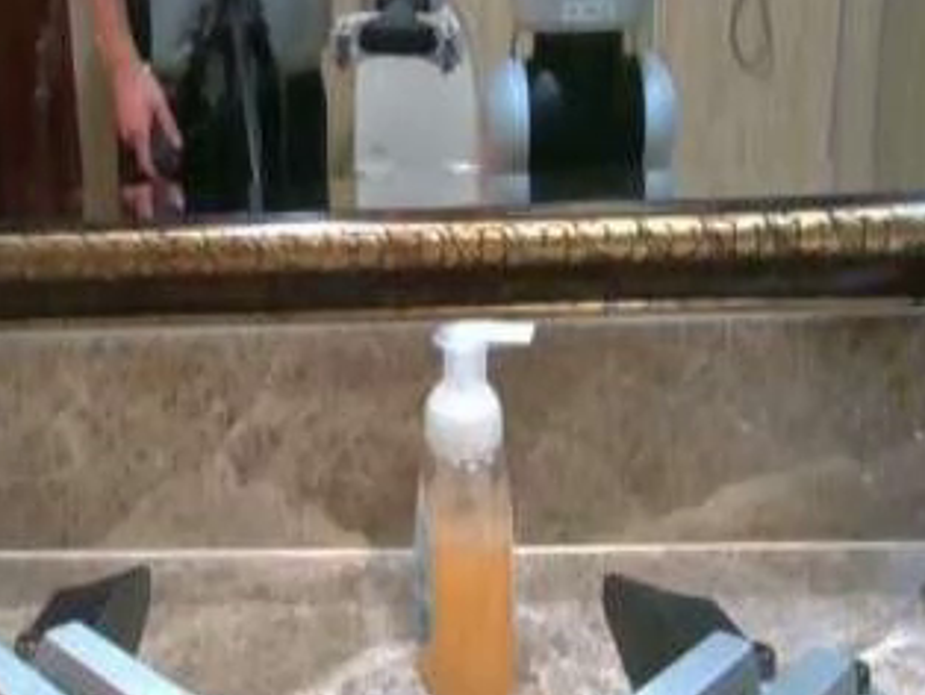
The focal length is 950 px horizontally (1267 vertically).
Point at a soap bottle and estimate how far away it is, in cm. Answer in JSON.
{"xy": [466, 507], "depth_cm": 41.4}
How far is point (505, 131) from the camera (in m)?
1.015
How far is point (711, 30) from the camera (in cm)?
217.7
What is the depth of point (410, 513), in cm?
51.5
